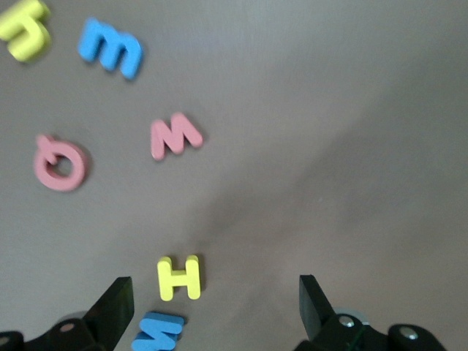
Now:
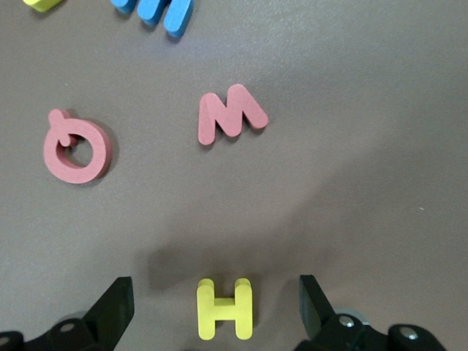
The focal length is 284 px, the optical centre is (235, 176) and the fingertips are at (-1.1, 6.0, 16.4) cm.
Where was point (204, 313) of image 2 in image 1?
[164, 282]
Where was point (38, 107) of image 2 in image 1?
[27, 133]
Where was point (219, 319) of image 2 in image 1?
[175, 286]
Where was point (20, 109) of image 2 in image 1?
[13, 134]
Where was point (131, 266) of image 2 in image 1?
[108, 250]
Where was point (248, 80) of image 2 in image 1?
[188, 109]
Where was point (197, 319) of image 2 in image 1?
[159, 286]
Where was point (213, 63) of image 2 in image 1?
[160, 97]
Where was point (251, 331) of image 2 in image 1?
[199, 293]
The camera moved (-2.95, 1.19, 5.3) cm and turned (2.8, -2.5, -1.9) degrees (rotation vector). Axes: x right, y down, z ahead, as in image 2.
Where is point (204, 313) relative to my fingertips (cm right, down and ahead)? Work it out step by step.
Same point in image 1: (164, 282)
Lens distortion: small
Without the rotation = (164, 282) rotated by (-2.8, 2.5, 1.9) degrees = (172, 295)
Disparity in x = 172 − 204 = -32 px
Pixels from centre = 172 − 235 = -63 px
Depth = (focal length × move right − pixels from centre × move ahead) / disparity = (284 × (-2.95) − (-63) × 5.3) / (-32) = (-837.8 − (-333.9)) / (-32) = -503.9 / (-32) = 15.7 cm
Right of the camera = (x − centre x) × depth / focal length = (204 − 235) × 15.7 / 284 = -1.7 cm
Down from the camera = (y − centre y) × depth / focal length = (313 − 176) × 15.7 / 284 = 7.6 cm
From the fingertips = (right, down, depth) − fingertips = (-1.7, 7.6, 15.7) − (-1.1, 6.0, 16.4) = (-0.6, 1.6, -0.7) cm
Would the fingertips close on that exact spot? maybe
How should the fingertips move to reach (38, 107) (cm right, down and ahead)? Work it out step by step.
Same point in image 1: (27, 133)
Lens distortion: small
Without the rotation = (27, 133) rotated by (-2.8, 2.5, 1.9) degrees = (48, 142)
Disparity in y = 142 − 107 = 35 px
Pixels from centre = 142 − 176 = -34 px
Depth = (focal length × move down − pixels from centre × move ahead) / disparity = (284 × 1.19 − (-34) × 5.3) / 35 = (337.96 − (-180.2)) / 35 = 518.16 / 35 = 14.8 cm
Right of the camera = (x − centre x) × depth / focal length = (38 − 235) × 14.8 / 284 = -10.3 cm
Down from the camera = (y − centre y) × depth / focal length = (107 − 176) × 14.8 / 284 = -3.6 cm
From the fingertips = (right, down, depth) − fingertips = (-10.3, -3.6, 14.8) − (-1.1, 6.0, 16.4) = (-9.2, -9.6, -1.6) cm
Would the fingertips close on that exact spot? no
